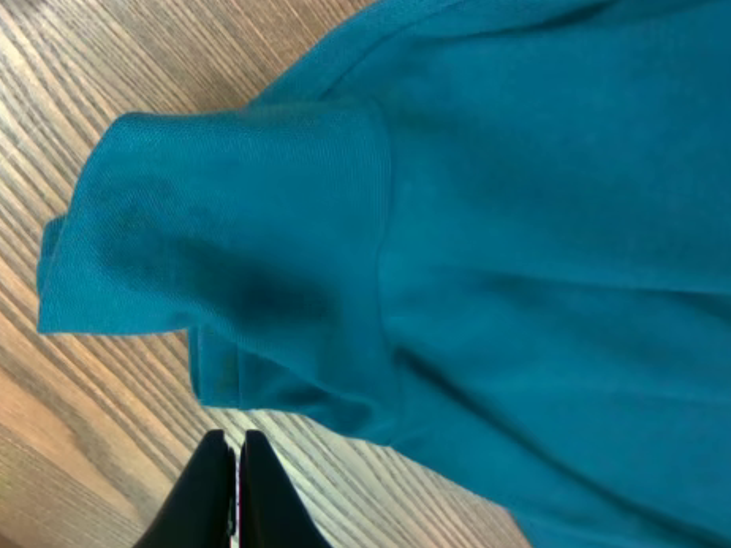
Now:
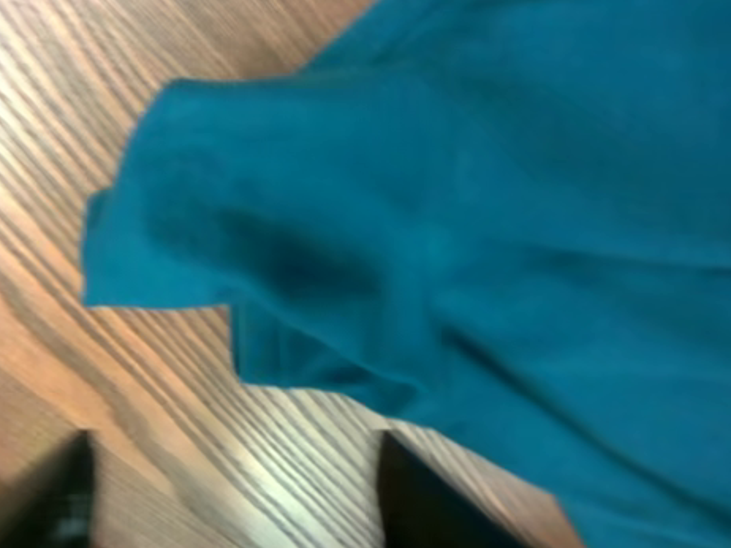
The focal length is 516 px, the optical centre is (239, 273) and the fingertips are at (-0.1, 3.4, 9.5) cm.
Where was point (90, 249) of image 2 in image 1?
[46, 276]
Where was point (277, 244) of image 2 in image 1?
[231, 272]
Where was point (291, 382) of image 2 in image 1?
[251, 403]
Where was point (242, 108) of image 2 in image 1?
[195, 140]
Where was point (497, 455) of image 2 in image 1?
[450, 471]
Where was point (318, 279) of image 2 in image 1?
[273, 305]
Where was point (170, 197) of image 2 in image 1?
[124, 225]
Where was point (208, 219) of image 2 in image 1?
[162, 247]
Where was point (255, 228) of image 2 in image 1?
[209, 256]
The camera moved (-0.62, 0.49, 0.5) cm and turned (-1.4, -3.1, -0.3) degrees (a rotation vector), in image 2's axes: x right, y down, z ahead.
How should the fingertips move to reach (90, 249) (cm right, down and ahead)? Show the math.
In image 1: (46, 276)
Lens distortion: small, but the shift is too small to rely on once the turn is undone
Depth ≈ 21.7 cm
Right of the camera = (x - centre x) × depth / focal length = (90 - 239) × 21.7 / 516 = -6.3 cm
Down from the camera = (y - centre y) × depth / focal length = (249 - 273) × 21.7 / 516 = -1.0 cm
Offset = (right, down, depth) - fingertips = (-6.3, -1.0, 21.7) - (-0.1, 3.4, 9.5) = (-6.2, -4.4, 12.2) cm
Is that point where the fingertips would close? no
